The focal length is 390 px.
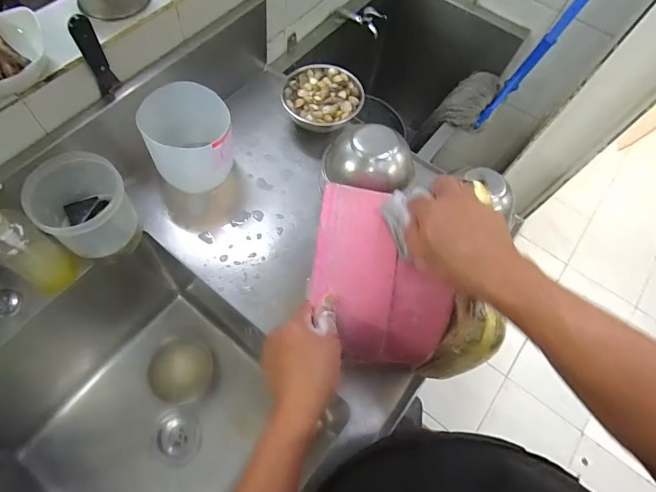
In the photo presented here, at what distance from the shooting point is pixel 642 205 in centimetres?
198.3

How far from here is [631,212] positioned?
197.3cm

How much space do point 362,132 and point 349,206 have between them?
236 mm

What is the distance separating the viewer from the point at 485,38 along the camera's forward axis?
4.418 ft

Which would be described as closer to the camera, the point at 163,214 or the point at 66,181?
the point at 66,181

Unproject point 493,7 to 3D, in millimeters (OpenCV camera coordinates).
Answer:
(481, -700, 1203)

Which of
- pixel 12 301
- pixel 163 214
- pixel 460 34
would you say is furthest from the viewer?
pixel 460 34

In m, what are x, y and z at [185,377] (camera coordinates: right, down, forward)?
(-0.344, 0.317, 0.925)

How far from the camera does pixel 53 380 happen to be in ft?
2.836

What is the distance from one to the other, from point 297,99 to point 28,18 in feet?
1.520

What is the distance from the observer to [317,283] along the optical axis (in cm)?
47.6

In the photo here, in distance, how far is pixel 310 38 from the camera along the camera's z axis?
3.486 ft

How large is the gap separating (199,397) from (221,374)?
0.072 m

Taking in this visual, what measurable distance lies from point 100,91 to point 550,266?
1886 mm

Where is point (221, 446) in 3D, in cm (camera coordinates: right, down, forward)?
(-24.8, 46.5, 89.8)

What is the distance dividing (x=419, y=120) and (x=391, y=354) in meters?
1.265

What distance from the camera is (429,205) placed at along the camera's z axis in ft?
1.418

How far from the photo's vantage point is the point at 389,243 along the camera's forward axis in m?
0.494

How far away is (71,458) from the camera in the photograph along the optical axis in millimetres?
827

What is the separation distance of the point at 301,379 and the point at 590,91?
109.4cm

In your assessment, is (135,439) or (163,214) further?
(135,439)

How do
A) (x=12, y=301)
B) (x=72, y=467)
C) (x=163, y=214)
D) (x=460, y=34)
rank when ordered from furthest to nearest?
(x=460, y=34), (x=72, y=467), (x=163, y=214), (x=12, y=301)
